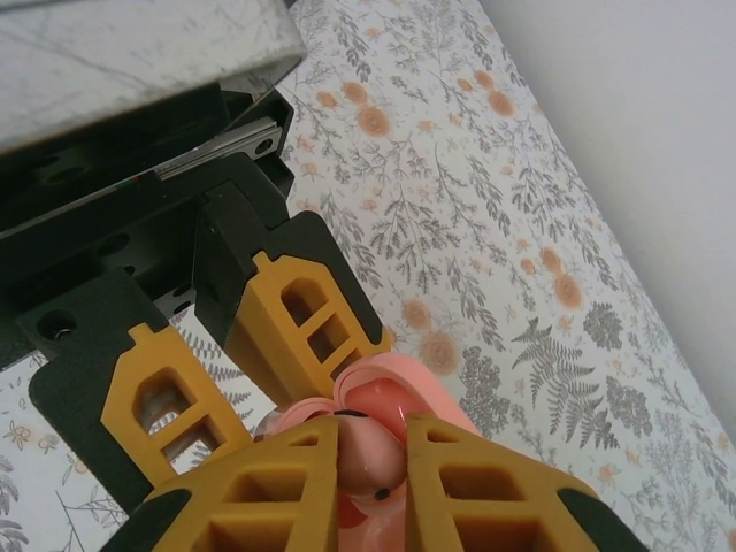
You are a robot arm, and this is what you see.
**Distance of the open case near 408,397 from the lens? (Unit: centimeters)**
9.9cm

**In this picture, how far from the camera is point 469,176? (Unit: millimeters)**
527mm

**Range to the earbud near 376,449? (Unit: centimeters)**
8.7cm

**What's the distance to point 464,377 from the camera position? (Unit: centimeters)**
42.8cm

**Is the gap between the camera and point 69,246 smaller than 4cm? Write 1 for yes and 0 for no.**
0

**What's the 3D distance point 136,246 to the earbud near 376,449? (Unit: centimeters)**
7.0cm

